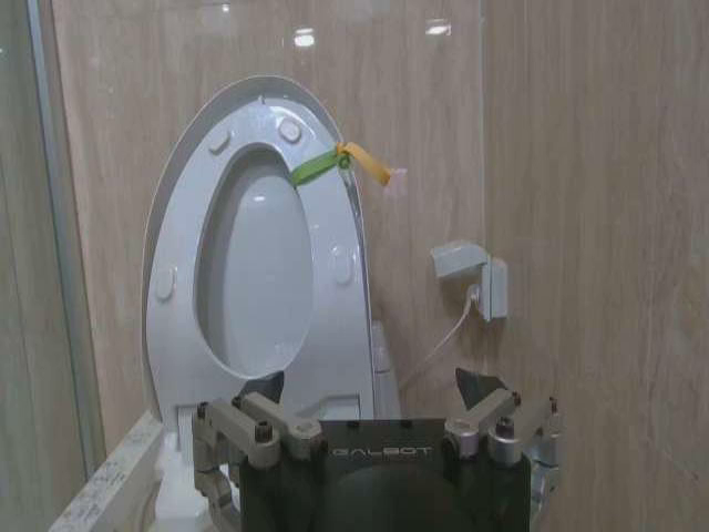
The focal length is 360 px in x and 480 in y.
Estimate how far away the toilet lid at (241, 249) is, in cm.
60.9
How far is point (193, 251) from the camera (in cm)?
59.7
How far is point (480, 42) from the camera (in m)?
0.873
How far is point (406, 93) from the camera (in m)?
0.890
